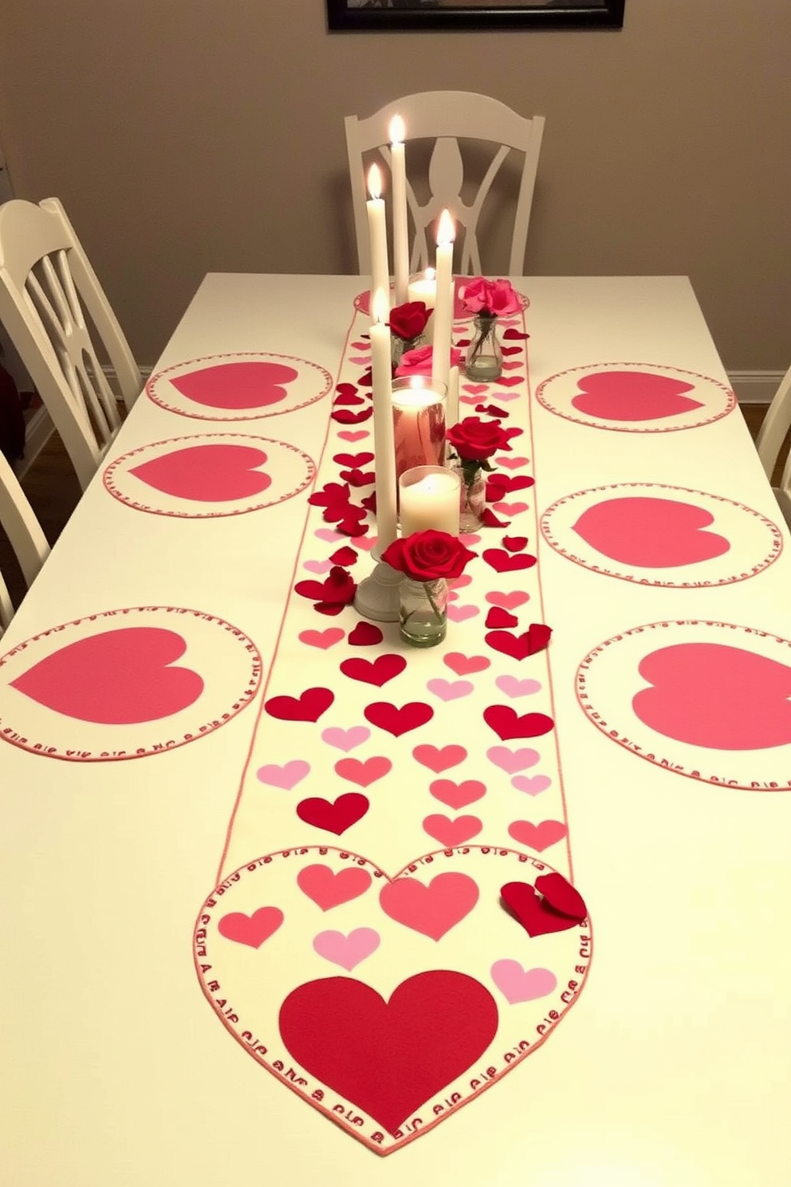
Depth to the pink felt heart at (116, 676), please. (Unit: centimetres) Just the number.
207.4

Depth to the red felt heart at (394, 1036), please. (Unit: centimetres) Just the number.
165.5

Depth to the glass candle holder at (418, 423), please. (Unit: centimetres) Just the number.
222.4

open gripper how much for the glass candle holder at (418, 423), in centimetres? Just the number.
6.8

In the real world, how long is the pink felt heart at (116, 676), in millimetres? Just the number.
229

